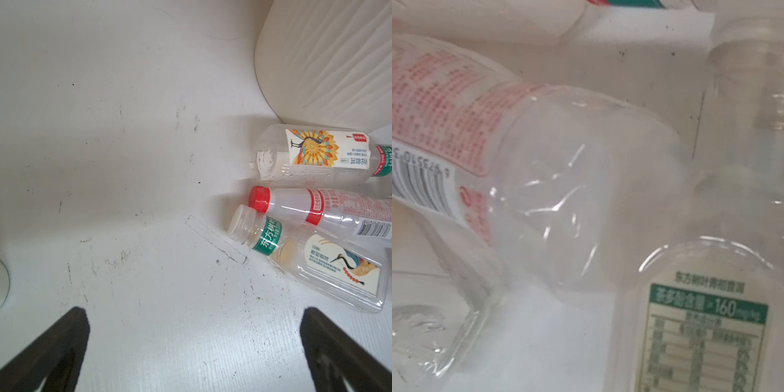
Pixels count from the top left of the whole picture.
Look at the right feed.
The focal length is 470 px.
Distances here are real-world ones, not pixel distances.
est. distance pixel x=600, y=148 to pixel x=596, y=267 = 2.8 cm
pixel x=598, y=154/pixel x=645, y=55 closer to camera = Pixel x=598, y=154
viewer distance to pixel x=600, y=148 = 12.5 cm
pixel x=596, y=267 camera distance = 12.7 cm
measured depth of pixel x=421, y=190 = 16.5 cm
